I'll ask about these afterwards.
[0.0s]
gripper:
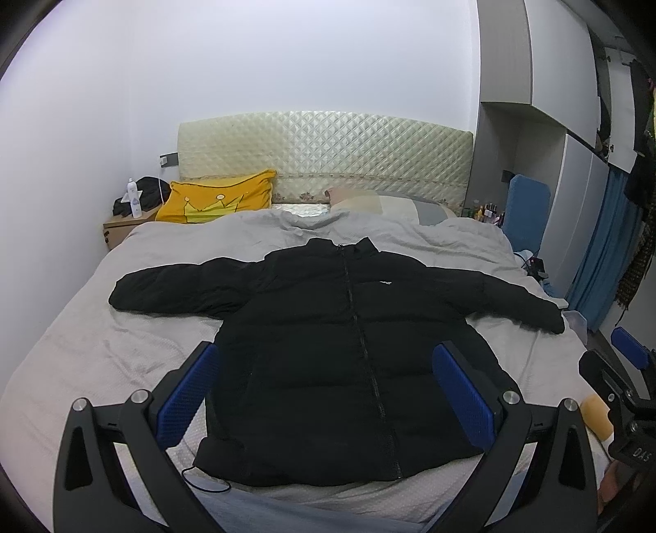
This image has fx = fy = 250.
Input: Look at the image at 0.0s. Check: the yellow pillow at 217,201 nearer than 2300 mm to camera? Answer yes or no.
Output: Yes.
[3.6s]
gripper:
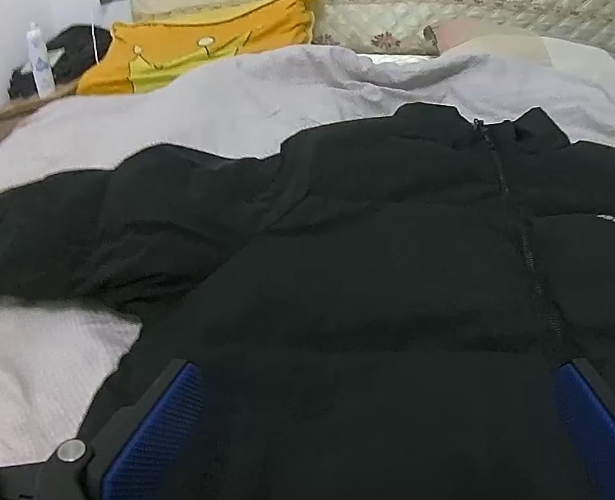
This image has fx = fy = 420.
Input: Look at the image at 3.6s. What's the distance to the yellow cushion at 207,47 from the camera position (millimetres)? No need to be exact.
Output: 891 mm.
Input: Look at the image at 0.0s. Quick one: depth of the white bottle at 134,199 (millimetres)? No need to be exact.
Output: 1045 mm.
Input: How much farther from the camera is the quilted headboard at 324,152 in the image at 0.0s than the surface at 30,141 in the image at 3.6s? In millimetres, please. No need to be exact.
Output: 546 mm.
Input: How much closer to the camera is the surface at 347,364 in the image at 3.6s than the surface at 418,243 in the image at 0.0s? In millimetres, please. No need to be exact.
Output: 664 mm.
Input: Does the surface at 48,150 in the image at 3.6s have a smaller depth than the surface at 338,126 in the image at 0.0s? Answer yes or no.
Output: Yes.
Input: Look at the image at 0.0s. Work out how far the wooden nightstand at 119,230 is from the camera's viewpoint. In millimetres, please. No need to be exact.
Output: 1080 mm.
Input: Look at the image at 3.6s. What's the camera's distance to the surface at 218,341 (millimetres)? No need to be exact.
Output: 261 mm.
